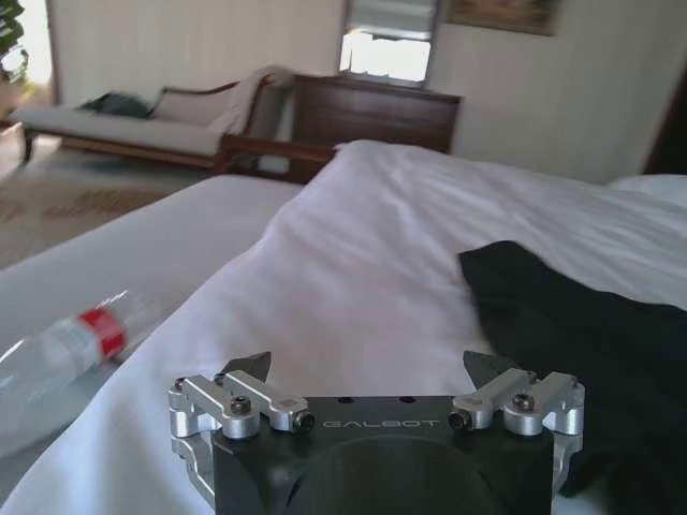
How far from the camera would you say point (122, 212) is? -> 235.7 cm
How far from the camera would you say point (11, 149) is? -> 341.9 cm
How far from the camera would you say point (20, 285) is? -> 64.9 cm
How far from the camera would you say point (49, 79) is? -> 356.9 cm
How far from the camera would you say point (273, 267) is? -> 37.8 cm
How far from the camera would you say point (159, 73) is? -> 346.5 cm
